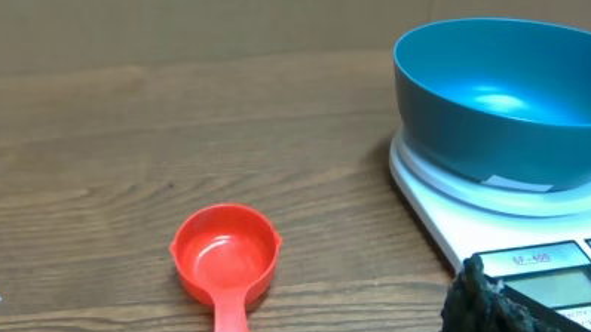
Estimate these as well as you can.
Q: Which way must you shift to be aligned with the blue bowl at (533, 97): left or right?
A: Right
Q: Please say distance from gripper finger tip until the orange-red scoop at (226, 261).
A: 226 millimetres
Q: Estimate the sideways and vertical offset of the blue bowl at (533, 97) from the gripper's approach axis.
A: Right by 250 millimetres, then down by 80 millimetres
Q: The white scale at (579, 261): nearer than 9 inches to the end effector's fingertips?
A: No
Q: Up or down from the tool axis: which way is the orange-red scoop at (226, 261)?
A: Down
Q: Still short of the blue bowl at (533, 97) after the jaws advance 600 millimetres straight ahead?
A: No
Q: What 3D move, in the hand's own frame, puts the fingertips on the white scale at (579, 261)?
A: Right by 208 millimetres, then down by 125 millimetres, then forward by 144 millimetres
